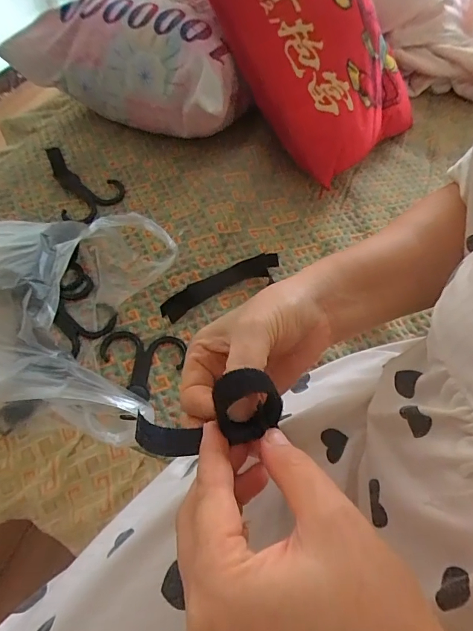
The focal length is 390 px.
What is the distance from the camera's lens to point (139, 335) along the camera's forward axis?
447 millimetres

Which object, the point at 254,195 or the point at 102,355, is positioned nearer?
the point at 102,355

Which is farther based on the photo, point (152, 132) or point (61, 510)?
point (152, 132)

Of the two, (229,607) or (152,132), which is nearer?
(229,607)

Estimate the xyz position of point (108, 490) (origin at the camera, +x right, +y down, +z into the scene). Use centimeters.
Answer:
(-12.4, 16.9, 37.8)

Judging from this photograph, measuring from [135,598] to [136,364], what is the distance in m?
0.230

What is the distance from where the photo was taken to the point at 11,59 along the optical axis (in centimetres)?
59.4

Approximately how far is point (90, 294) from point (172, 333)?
0.375ft

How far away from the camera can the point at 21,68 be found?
0.612m

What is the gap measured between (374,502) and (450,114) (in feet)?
2.578

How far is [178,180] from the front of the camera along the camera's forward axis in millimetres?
578

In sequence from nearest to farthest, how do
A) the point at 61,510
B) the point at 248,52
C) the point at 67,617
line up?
the point at 67,617 < the point at 61,510 < the point at 248,52

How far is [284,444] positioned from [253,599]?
0.221ft

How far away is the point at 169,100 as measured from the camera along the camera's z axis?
0.548m

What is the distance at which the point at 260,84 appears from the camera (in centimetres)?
54.2

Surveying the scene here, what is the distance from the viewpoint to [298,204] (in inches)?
23.04

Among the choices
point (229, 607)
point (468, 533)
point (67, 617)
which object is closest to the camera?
point (229, 607)

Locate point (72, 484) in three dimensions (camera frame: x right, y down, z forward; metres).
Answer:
(-0.162, 0.167, 0.386)

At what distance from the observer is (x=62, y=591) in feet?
0.826

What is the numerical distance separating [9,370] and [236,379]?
246 millimetres

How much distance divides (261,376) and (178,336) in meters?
0.262

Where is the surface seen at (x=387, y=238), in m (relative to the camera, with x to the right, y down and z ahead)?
(0.114, -0.058, 0.295)

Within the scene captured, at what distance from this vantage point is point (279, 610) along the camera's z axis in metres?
0.128
